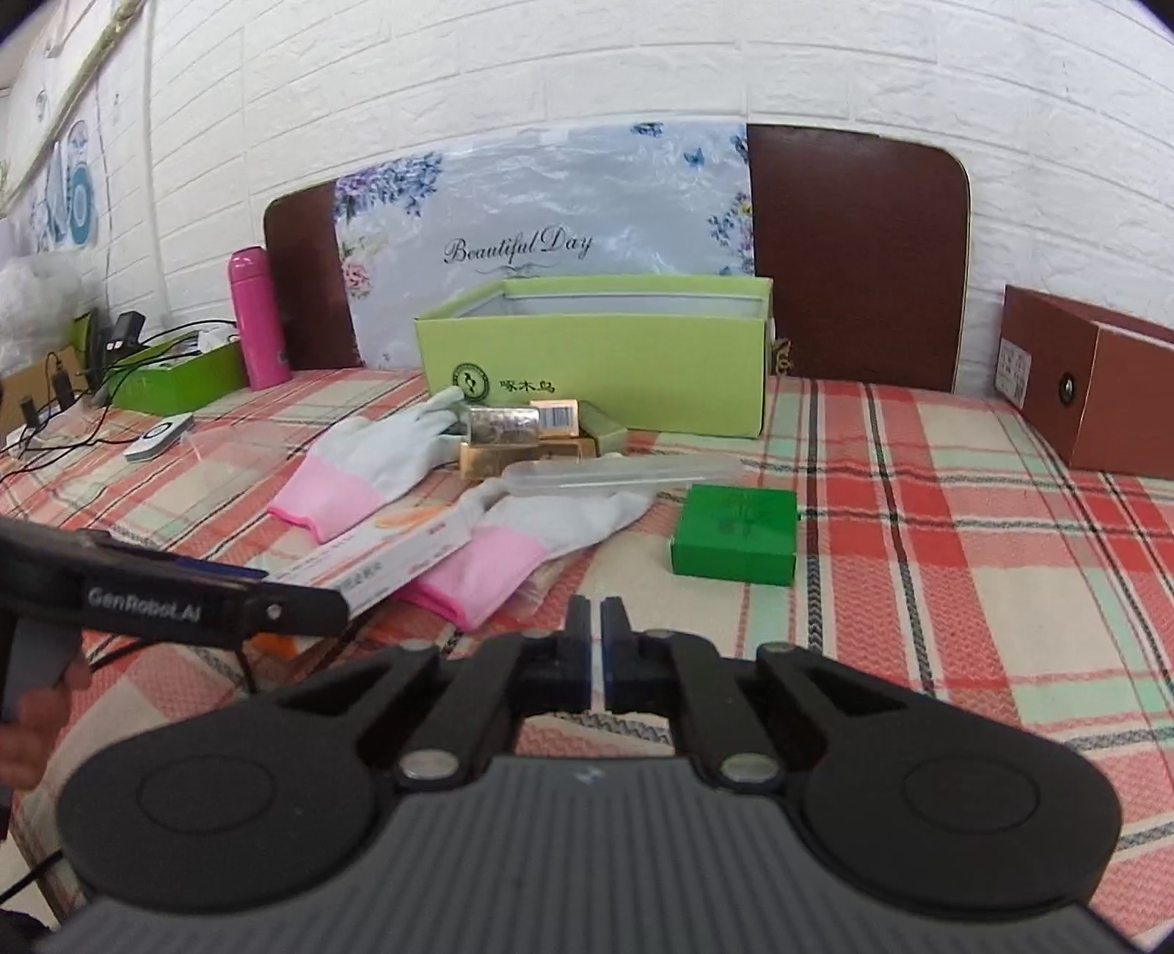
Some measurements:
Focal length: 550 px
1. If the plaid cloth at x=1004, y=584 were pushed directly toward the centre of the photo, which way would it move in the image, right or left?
Left
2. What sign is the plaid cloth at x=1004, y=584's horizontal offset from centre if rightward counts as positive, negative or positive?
Positive
